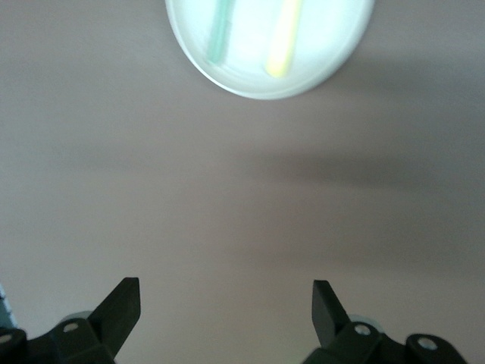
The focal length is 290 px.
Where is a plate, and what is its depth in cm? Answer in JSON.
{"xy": [265, 49], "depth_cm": 32.2}
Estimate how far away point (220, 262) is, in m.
0.45
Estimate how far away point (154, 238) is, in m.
0.45
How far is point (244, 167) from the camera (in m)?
0.38
